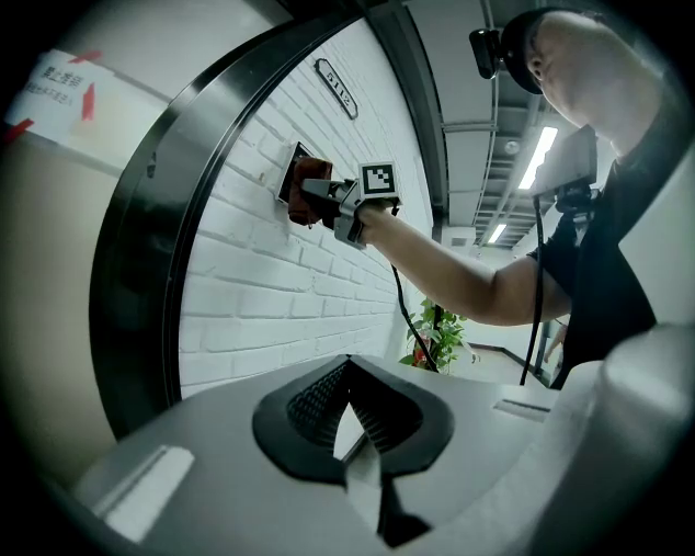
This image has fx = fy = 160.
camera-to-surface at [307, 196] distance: 31 cm.
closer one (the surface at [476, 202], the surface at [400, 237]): The surface at [400, 237].
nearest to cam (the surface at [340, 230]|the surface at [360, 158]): The surface at [340, 230].
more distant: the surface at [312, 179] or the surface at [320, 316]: The surface at [320, 316].
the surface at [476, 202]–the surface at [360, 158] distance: 320 cm.
